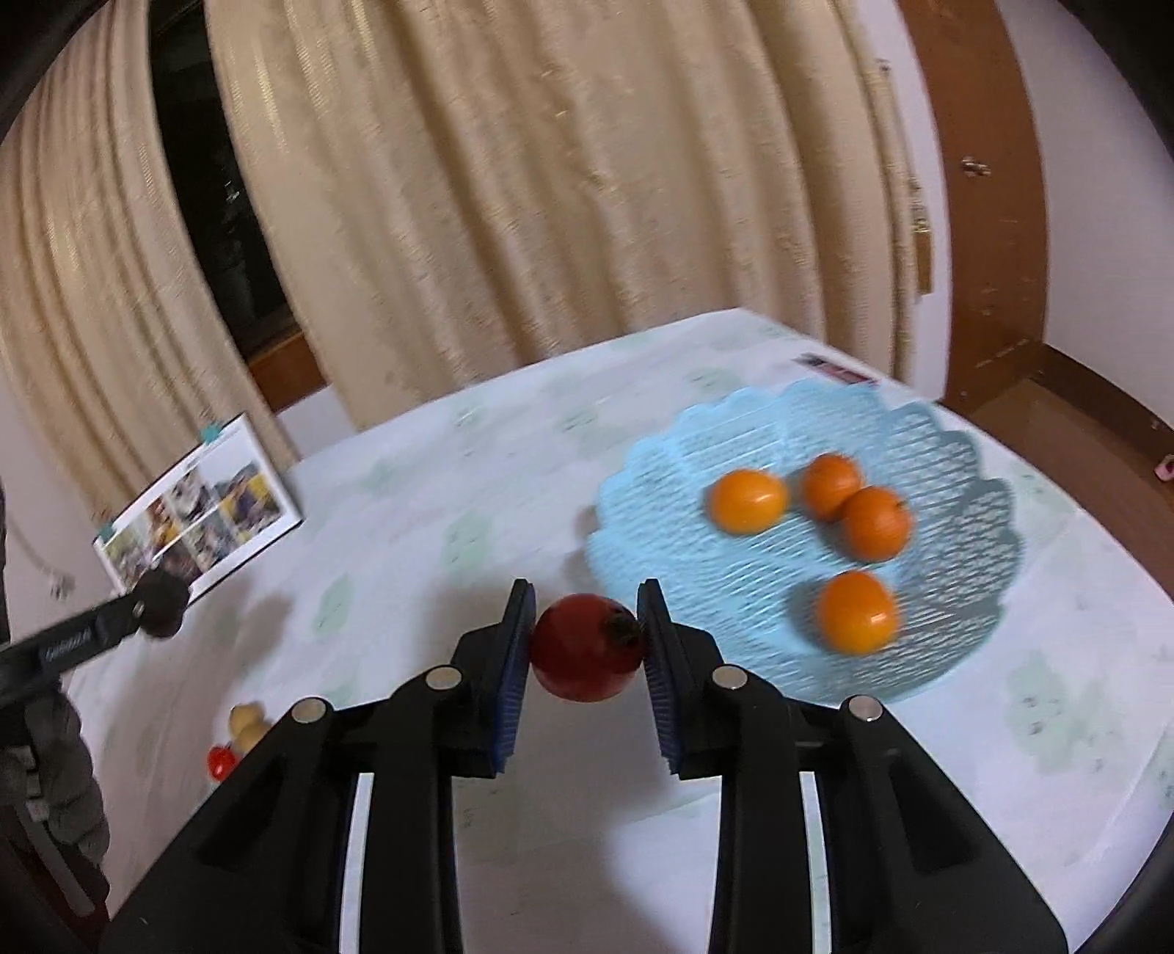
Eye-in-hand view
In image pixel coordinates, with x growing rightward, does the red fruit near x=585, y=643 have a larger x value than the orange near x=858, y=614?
No.
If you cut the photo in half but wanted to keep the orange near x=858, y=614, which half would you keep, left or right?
Right.
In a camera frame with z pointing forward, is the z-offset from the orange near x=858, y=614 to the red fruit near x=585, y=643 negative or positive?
Negative.
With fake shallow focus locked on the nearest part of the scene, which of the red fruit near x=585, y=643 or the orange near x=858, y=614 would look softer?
The orange.
